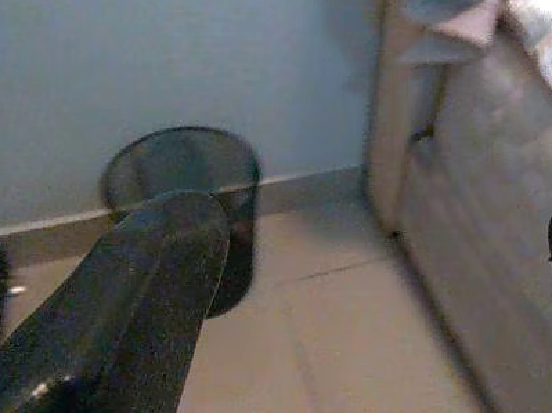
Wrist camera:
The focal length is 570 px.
1. How far is the spot at pixel (155, 118) from me, looking through this camera?
1) 3245 millimetres
2) 1467 millimetres
3) 2182 millimetres
4) 987 millimetres
4
2. From where the camera stands, is the spot at pixel (408, 194) or the spot at pixel (480, 21) closer?
1) the spot at pixel (408, 194)
2) the spot at pixel (480, 21)
2
3. which of the spot at pixel (473, 94) and the spot at pixel (3, 274) does the camera see from farther away
1) the spot at pixel (473, 94)
2) the spot at pixel (3, 274)
2
4. does the spot at pixel (342, 72) exceed 450 millimetres in distance from the camera
1) No
2) Yes
2
5. How far off is the spot at pixel (480, 21) from the spot at pixel (404, 177)?
1) 220 millimetres
2) 391 millimetres
2
6. Find the distance between the spot at pixel (404, 177) and the camera.
1) 2204 millimetres
2) 1047 millimetres
2
